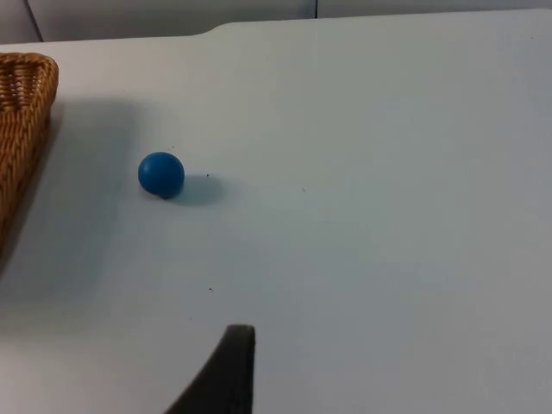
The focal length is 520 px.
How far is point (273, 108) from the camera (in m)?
0.611
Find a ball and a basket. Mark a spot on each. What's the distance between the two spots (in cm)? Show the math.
Ball: pixel (161, 175), depth ≈ 49.0 cm
Basket: pixel (21, 129), depth ≈ 49.8 cm
Gap in the image plane ≈ 13.9 cm
Depth gap = 49.8 - 49.0 = 0.8 cm
Distance = √(gap in the image plane² + depth gap²) = √(13.9² + 0.8²) = 13.9 cm
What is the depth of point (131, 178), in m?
0.539
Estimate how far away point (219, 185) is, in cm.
53.0
